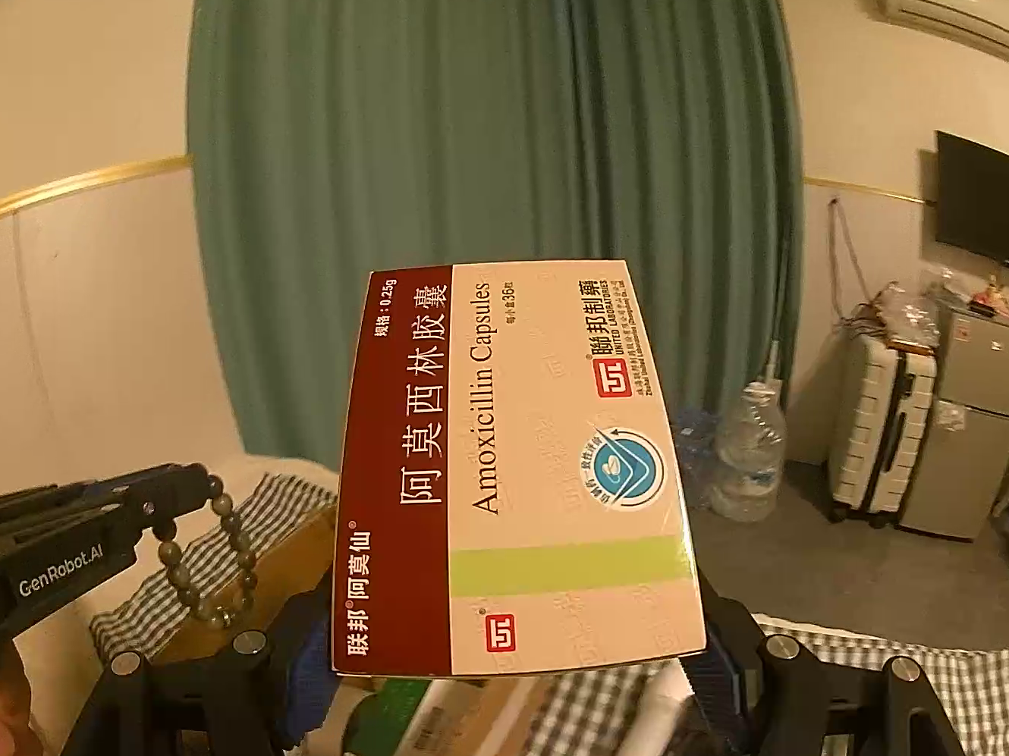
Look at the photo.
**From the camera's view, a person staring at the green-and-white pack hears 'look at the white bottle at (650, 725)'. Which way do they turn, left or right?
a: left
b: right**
b

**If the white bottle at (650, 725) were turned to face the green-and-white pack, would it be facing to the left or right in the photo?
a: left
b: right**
a

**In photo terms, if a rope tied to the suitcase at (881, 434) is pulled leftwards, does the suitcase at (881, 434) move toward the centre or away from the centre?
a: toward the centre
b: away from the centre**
a

